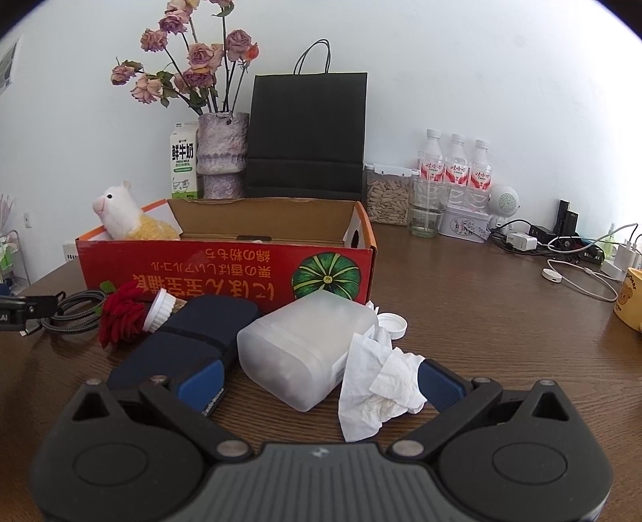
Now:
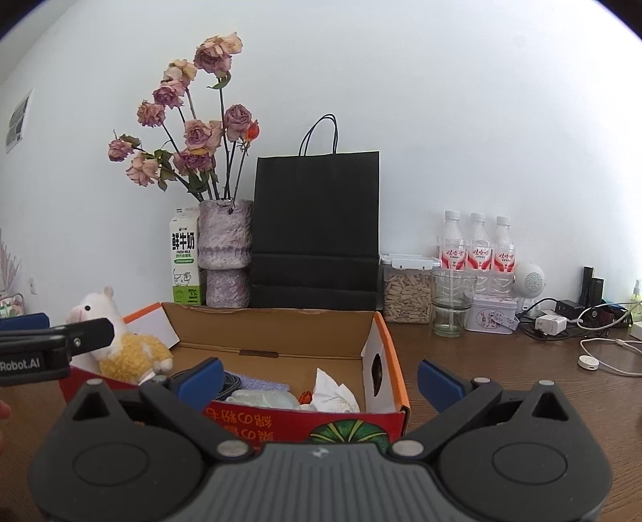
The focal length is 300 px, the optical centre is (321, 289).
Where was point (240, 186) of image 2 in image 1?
[237, 101]
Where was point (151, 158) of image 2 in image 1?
[154, 78]
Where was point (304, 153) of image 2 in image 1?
[298, 72]
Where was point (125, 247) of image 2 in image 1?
[123, 165]
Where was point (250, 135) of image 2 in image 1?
[250, 55]
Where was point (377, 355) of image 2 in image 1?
[356, 231]
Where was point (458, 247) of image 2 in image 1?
[437, 161]
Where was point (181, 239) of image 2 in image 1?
[180, 150]
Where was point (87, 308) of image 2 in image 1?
[109, 196]
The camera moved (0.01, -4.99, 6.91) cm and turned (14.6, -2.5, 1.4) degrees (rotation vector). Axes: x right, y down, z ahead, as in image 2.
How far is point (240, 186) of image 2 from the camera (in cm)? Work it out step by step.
In image 1: (237, 101)
Lens distortion: too large to triangulate
Estimated depth: about 68.4 cm
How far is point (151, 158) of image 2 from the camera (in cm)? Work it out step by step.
In image 1: (154, 78)
Lens distortion: too large to triangulate
Estimated depth: about 50.6 cm
